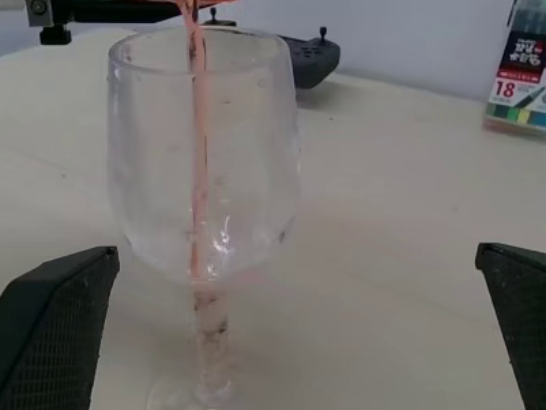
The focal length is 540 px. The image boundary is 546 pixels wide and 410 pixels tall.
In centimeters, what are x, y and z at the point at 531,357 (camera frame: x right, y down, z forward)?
(4.1, 2.4, 8.7)

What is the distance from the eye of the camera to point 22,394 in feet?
0.202

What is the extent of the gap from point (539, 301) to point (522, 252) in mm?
12

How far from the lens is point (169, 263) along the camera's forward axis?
202 millimetres

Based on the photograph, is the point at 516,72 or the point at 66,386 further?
the point at 516,72

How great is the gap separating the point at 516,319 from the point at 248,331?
221mm

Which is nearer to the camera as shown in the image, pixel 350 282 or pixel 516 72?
pixel 350 282

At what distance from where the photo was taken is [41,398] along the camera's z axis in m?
0.066

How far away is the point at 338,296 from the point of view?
0.329m

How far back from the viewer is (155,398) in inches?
10.19

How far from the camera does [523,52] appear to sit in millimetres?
550

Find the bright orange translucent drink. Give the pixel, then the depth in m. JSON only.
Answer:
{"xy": [196, 104], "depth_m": 0.172}

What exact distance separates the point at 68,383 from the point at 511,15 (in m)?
0.606

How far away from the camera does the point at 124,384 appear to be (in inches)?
10.40

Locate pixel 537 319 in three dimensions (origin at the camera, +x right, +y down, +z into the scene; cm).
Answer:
(4.2, 1.8, 8.6)

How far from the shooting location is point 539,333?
85mm

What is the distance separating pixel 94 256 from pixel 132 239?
4.14 inches

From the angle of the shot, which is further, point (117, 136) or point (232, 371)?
point (232, 371)
